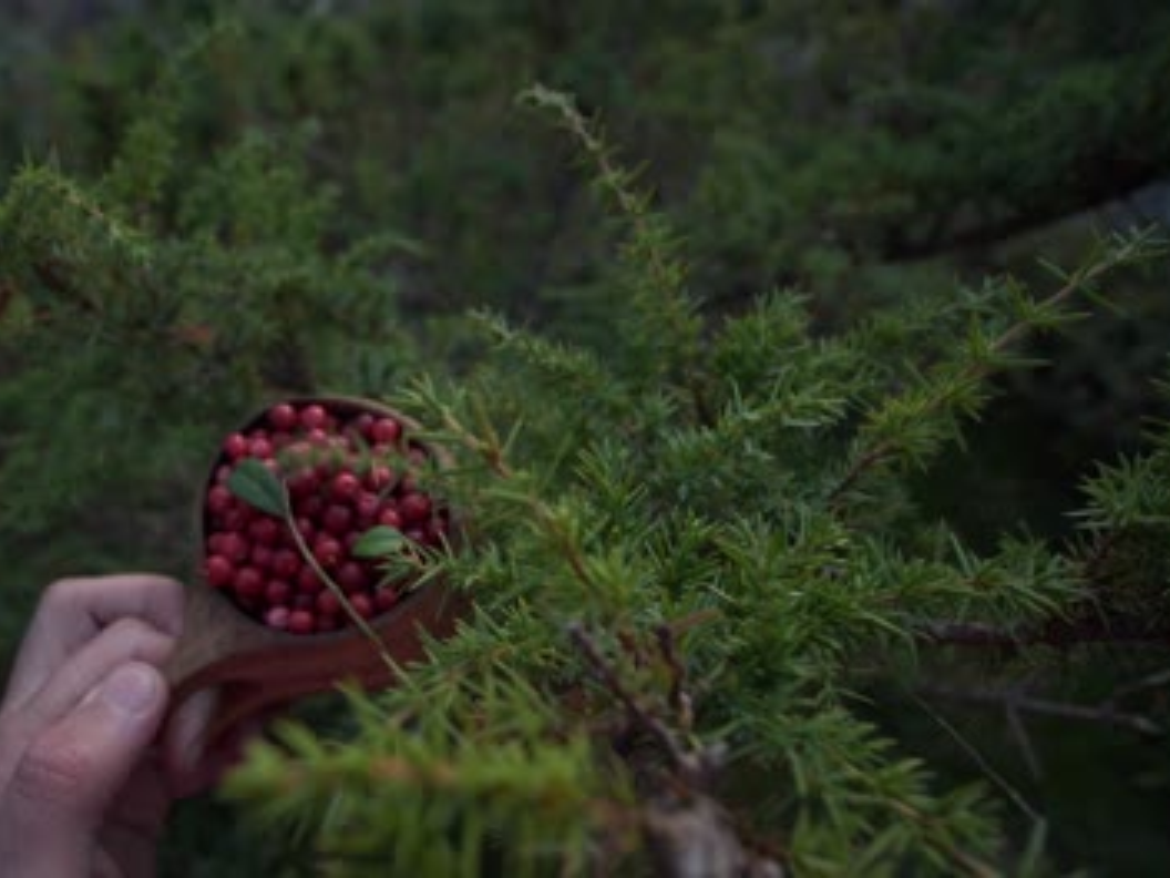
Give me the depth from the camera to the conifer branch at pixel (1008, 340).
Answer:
approximately 40.7 cm
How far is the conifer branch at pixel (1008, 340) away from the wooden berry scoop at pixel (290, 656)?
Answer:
approximately 26.8 cm
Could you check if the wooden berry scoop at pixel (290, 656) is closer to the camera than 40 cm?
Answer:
no
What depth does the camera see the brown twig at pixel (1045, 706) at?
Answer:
approximately 49.1 cm
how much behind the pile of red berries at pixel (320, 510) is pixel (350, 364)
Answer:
approximately 10.8 cm
